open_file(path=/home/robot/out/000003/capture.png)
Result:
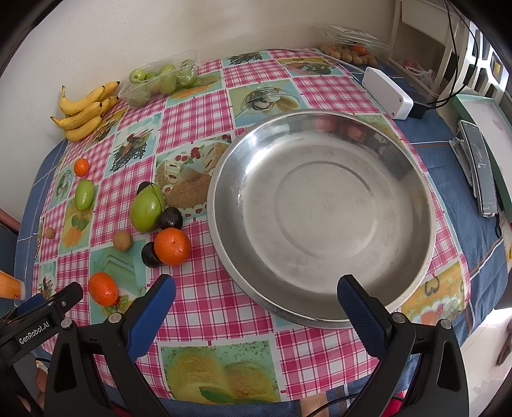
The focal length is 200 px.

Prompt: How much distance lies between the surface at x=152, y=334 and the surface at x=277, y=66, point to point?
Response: 0.46 metres.

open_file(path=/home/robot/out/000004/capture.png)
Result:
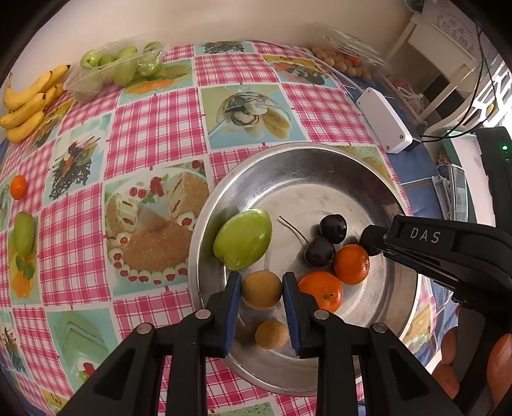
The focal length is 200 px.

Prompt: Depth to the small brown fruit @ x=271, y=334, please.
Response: 0.13 metres.

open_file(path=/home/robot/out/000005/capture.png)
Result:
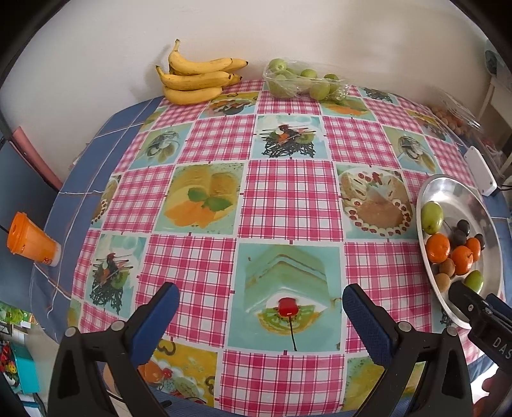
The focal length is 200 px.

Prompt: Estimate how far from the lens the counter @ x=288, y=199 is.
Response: 0.24 metres.

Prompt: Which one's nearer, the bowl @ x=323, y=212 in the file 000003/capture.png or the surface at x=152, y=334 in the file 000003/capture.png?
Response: The surface at x=152, y=334 in the file 000003/capture.png.

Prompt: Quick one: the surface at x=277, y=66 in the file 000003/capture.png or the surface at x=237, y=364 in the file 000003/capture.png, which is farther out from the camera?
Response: The surface at x=277, y=66 in the file 000003/capture.png.

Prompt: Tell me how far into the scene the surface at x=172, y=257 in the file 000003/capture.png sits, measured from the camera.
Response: 0.17 metres.

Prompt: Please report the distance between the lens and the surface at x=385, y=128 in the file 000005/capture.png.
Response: 0.29 metres.

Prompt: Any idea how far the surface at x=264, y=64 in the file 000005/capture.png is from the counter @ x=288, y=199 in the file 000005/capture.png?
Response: 0.41 metres.

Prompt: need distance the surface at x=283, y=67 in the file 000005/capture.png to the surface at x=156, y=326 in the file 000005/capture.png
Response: 0.49 metres.

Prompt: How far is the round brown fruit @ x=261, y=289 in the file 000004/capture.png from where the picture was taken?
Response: 0.11 metres.

